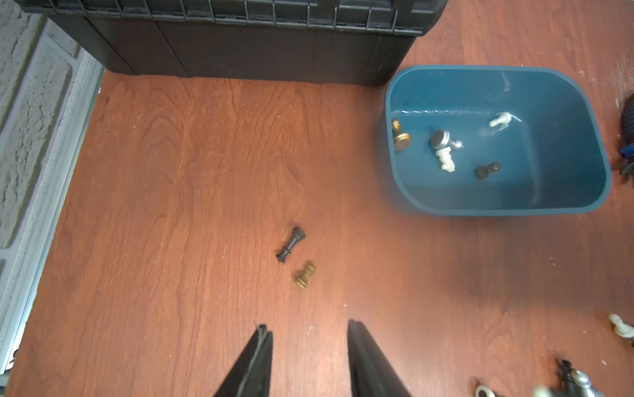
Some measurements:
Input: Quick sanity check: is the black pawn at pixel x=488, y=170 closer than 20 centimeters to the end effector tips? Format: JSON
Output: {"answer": false}
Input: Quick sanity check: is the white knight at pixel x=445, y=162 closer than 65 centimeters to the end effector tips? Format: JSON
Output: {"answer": true}
